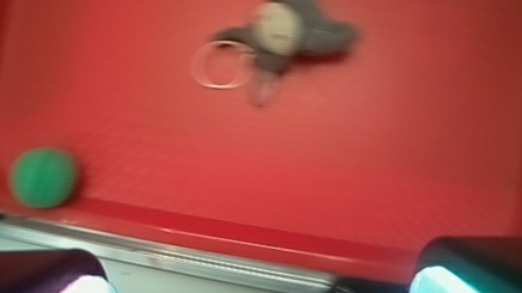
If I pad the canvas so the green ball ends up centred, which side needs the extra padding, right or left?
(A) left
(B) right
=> A
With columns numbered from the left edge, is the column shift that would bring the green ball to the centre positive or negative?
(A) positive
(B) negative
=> A
